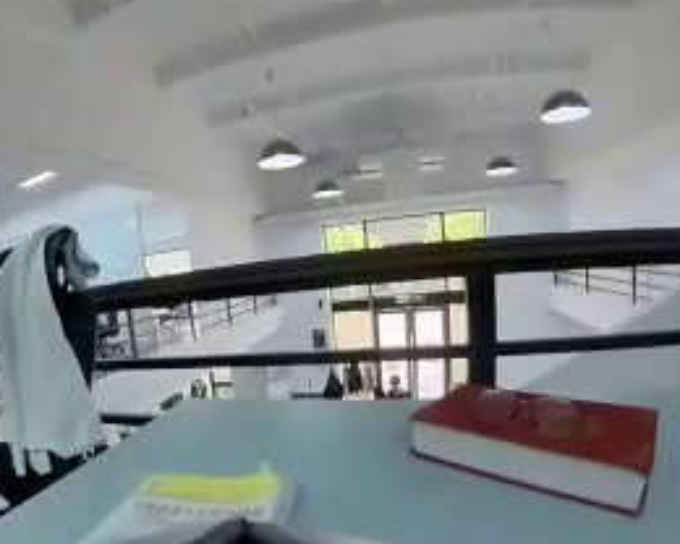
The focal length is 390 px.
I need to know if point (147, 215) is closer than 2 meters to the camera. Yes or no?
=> No.
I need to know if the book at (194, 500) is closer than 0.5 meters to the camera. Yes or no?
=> Yes.
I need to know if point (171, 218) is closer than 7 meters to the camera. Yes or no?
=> Yes.
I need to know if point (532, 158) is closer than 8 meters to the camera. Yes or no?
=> Yes.
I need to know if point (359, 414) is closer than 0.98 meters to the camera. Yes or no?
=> Yes.
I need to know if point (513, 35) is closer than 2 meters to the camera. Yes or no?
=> No.
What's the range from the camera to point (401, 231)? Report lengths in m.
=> Point (401, 231) sits about 6.29 meters away.
